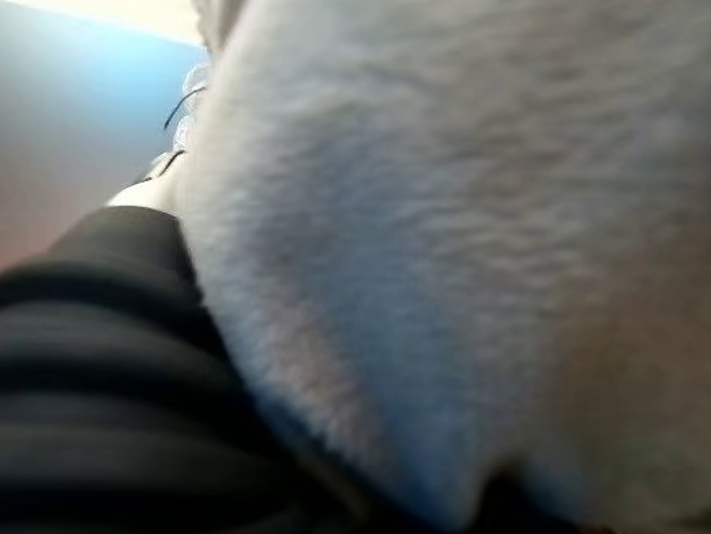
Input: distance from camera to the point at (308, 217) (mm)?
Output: It's about 57 mm away.
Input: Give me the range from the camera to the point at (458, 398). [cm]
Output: Looks like 5.7 cm.
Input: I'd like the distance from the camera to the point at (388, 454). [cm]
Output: It's 6.2 cm away.
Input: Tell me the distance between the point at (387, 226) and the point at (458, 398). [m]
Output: Close to 0.024 m.
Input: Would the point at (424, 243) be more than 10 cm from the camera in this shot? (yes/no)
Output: no
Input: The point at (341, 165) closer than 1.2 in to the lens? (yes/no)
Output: no
